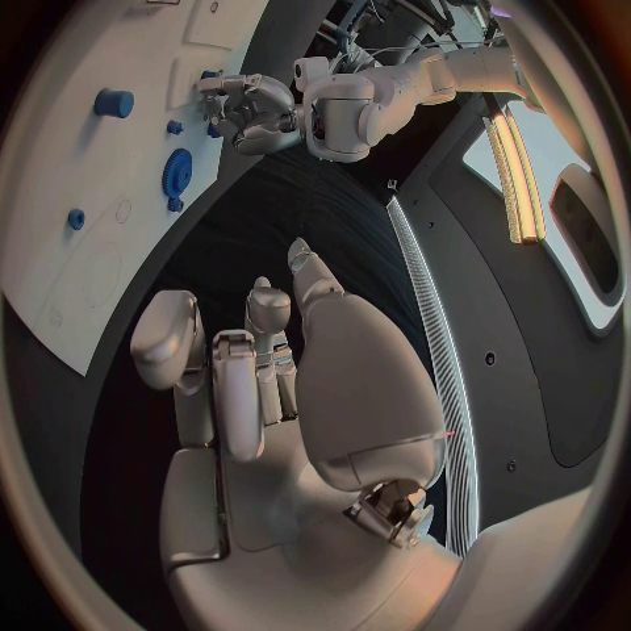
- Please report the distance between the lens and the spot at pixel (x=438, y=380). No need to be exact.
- 1.16 m from the camera.
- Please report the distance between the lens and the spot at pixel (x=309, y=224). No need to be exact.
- 1.18 m from the camera.
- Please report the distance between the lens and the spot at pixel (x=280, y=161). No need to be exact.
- 1.42 m from the camera.
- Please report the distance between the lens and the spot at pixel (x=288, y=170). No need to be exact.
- 1.40 m from the camera.
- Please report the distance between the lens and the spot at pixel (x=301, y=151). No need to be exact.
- 1.81 m from the camera.
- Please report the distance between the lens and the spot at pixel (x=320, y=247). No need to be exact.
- 1.12 m from the camera.
